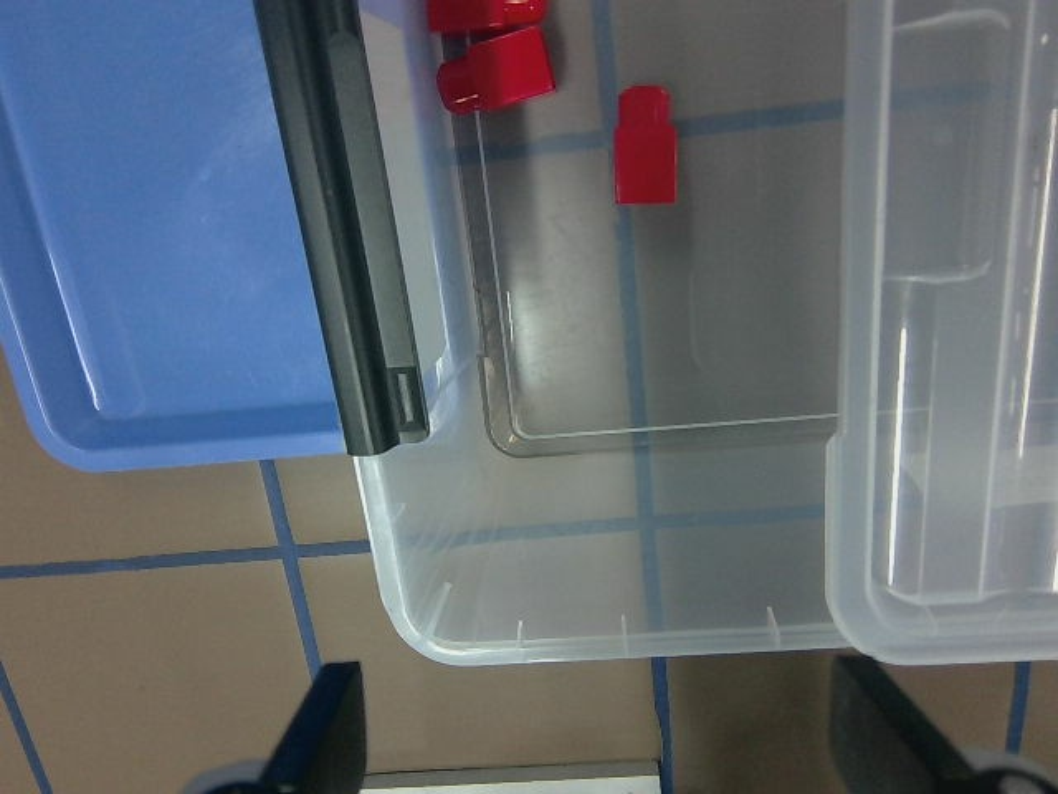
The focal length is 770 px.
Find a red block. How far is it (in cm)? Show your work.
Position in the image: (645, 139)
Opposite edges: (646, 86), (646, 202)
Size in the image = 202 - 86 = 116 px
Actual size ≈ 5.8 cm
Distance from the camera = focal length * actual size / size in the image = 770 * 5.8 / 116 = 38.5 cm
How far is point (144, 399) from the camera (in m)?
0.478
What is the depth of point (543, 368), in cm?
45.8
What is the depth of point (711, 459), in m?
0.466
